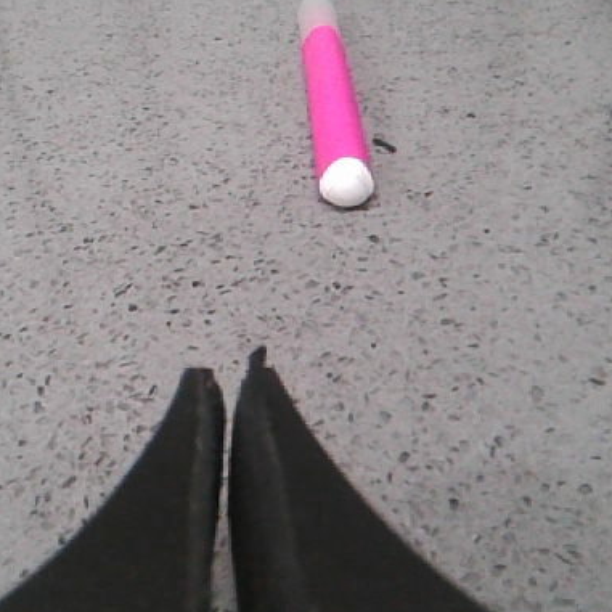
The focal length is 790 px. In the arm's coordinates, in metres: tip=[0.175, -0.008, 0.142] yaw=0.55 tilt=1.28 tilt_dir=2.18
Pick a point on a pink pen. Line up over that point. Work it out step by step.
Pink pen: at (333, 100)
Spot straight below the gripper: (262, 576)
Gap right in the picture ≈ 0.029 m
Gap up in the picture ≈ 0.151 m
Picture right, in the arm's axes = (cos(yaw), sin(yaw)) = (cos(0.55), sin(0.55)) = (0.853, 0.523)
Picture up, in the arm's axes = (-sin(yaw), cos(yaw)) = (-0.523, 0.853)
Move = gap right × picture right + gap up × picture up = 0.029 × (0.853, 0.523) + 0.151 × (-0.523, 0.853) = (-0.054, 0.144) m
Goal = tip + move = (0.175, -0.008) + (-0.054, 0.144) = (0.121, 0.136) m
Distance to move = √((-0.054)² + 0.144²) = 0.154 m
Lined up before moving (within 0.02 m)? 0.154 ≥ 0.02, so no
